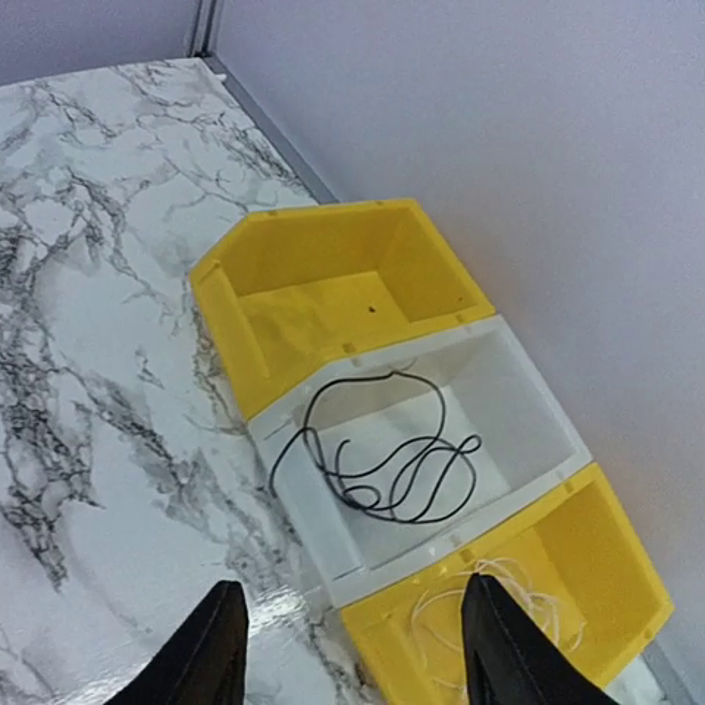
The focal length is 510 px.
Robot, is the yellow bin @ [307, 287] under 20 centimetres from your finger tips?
nope
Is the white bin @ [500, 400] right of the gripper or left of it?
right
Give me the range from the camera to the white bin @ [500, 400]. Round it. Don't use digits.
thirty-five centimetres
